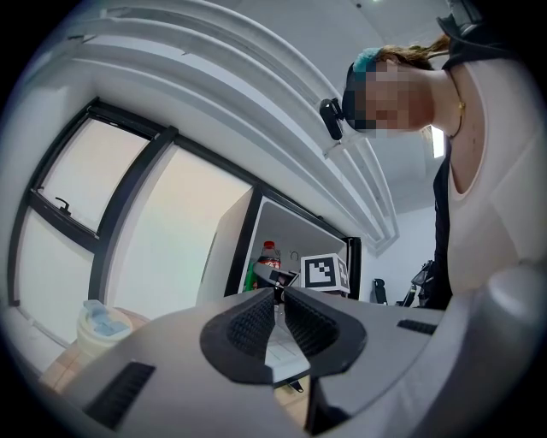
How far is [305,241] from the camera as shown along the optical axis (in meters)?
0.45

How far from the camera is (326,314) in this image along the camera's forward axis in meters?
0.06

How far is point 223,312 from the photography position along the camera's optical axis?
0.209ft

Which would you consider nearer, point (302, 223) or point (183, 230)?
point (302, 223)

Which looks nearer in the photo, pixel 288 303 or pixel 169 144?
pixel 288 303

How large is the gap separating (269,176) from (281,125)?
16.51 inches

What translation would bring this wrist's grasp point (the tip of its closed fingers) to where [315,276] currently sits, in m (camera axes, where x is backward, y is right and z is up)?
(-0.092, 0.062, -0.043)

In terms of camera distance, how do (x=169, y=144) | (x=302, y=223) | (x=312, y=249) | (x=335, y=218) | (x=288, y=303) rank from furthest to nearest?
1. (x=335, y=218)
2. (x=169, y=144)
3. (x=312, y=249)
4. (x=302, y=223)
5. (x=288, y=303)

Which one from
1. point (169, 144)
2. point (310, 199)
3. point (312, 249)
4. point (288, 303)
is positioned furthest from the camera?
point (310, 199)

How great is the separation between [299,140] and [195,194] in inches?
35.08

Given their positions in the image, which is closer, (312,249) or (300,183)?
(312,249)

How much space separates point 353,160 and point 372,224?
1341mm

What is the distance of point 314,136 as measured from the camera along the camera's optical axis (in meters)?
0.83

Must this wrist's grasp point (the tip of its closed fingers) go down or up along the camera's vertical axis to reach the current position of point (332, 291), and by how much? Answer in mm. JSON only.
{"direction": "down", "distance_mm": 62}

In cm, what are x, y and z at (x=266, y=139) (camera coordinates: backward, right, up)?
(-87.0, -6.0, 60.0)

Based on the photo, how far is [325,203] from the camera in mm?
1253

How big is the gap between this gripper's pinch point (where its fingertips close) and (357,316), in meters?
0.07

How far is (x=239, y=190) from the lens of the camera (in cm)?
103.9

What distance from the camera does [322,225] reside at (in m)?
0.37

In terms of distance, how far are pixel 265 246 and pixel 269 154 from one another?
734 millimetres

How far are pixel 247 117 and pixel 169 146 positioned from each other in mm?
611

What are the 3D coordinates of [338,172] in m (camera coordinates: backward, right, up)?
(-1.137, 0.628, 0.465)

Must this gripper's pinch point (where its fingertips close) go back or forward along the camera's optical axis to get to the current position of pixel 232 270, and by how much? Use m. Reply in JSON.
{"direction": "forward", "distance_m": 0.091}

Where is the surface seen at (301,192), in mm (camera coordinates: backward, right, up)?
(-1188, 255, 257)

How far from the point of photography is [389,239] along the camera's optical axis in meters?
2.14

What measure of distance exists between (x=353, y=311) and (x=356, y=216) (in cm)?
203.9

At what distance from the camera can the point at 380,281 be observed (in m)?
1.87
